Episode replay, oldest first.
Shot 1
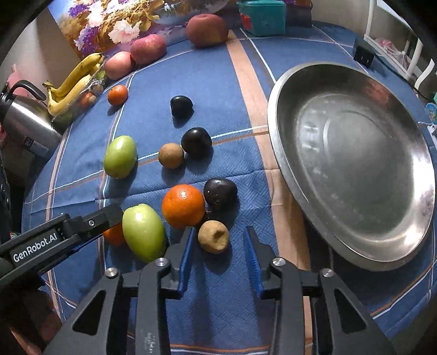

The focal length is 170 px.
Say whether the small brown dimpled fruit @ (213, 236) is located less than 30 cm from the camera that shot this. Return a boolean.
true
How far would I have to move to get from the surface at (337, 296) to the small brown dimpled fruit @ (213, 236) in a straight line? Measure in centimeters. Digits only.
9.2
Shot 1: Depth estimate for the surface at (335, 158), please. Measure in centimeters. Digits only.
13.3
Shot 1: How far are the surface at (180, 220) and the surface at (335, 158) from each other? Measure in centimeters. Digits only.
15.3
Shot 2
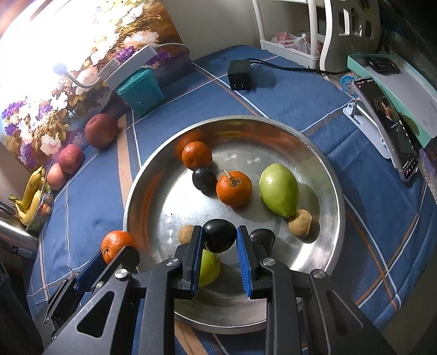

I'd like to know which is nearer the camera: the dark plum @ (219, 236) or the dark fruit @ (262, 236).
dark plum
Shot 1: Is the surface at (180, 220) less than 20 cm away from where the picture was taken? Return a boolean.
true
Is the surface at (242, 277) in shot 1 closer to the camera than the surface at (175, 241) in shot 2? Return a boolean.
true
